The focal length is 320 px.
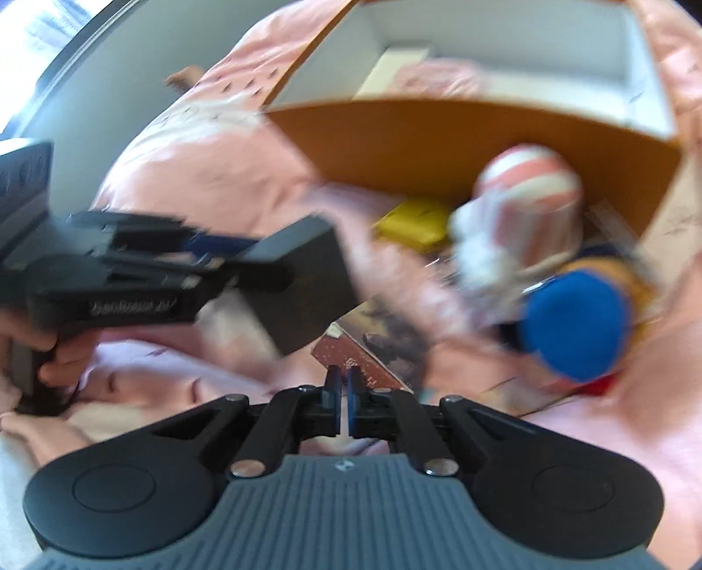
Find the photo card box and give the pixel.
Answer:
(373, 347)

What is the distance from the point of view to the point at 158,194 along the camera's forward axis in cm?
26.9

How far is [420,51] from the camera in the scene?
295 mm

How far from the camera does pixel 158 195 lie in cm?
26.8

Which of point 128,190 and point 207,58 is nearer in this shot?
point 128,190

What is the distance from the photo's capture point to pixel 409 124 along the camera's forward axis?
18.1cm

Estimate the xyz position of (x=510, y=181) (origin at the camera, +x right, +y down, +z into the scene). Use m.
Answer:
(0.074, -0.051, 0.128)

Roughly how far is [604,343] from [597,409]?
7.6 cm

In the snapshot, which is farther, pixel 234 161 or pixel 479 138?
pixel 234 161

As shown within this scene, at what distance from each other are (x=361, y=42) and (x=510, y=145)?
26.9 cm

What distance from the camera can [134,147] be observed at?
0.347 m

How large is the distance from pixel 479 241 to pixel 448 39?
29.2cm

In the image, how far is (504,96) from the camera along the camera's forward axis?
0.822 ft

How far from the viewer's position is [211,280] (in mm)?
146

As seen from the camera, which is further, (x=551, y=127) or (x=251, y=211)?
(x=251, y=211)

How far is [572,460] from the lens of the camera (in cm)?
5.2

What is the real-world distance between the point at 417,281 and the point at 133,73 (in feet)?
4.604

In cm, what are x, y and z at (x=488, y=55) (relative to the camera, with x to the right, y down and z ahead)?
(16.2, -27.2, 27.0)
